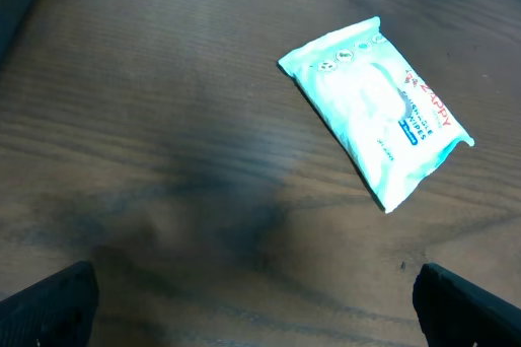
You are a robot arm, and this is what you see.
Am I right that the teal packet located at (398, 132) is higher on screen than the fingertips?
yes
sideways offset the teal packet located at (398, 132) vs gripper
right 9.0 cm
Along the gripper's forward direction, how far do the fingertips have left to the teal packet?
12.1 cm
